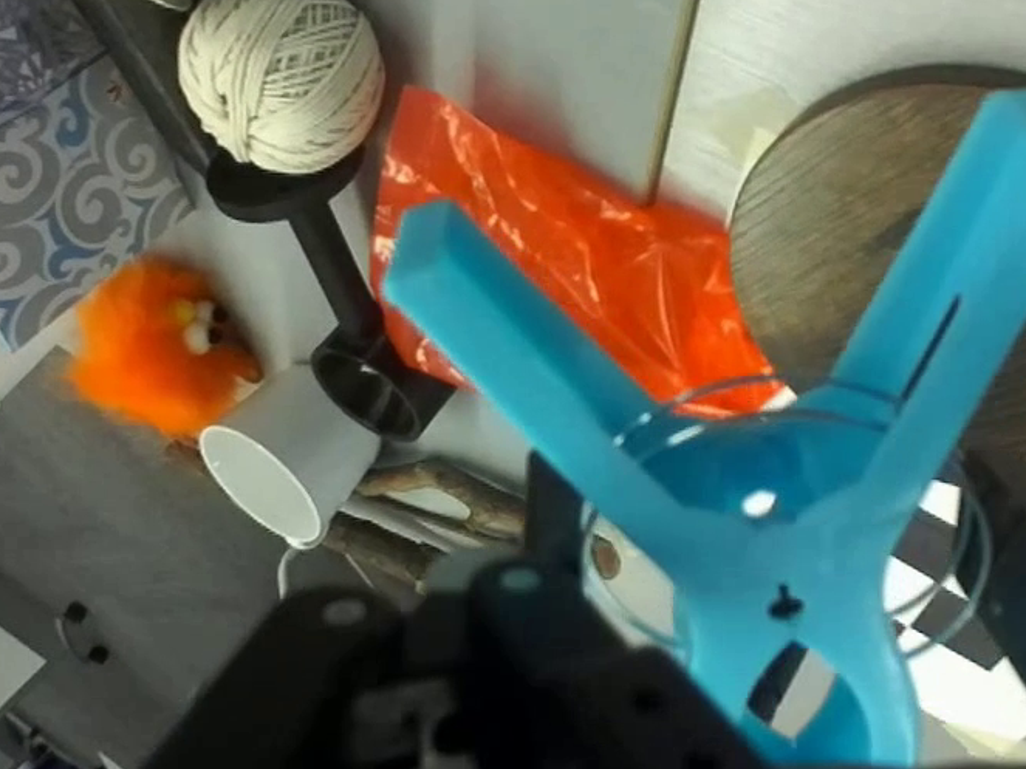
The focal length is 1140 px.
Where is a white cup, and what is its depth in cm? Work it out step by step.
Location: (291, 454)
Endpoints: (241, 404), (340, 504)
Size in pixels = √((340 − 241)² + (504 − 404)²) = 141 px
Actual size ≈ 8.0 cm
Distance from the camera = focal length × actual size ÷ size in pixels = 1140 × 8.0 ÷ 141 = 64.7 cm
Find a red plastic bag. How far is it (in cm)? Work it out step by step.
Location: (621, 257)
Endpoints: (381, 179), (745, 328)
Size in pixels = √((745 − 381)² + (328 − 179)²) = 393 px
Actual size ≈ 15.9 cm
Distance from the camera = focal length × actual size ÷ size in pixels = 1140 × 15.9 ÷ 393 = 46.1 cm
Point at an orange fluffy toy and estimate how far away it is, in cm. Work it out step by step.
Location: (160, 369)
Endpoints: (93, 405), (217, 304)
Size in pixels = √((217 − 93)² + (405 − 304)²) = 160 px
Actual size ≈ 9.7 cm
Distance from the camera = focal length × actual size ÷ size in pixels = 1140 × 9.7 ÷ 160 = 69.1 cm
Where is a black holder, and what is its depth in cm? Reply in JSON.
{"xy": [381, 389], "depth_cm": 59.3}
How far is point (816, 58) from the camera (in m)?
0.363
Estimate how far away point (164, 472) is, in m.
3.343
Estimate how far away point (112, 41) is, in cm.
49.3
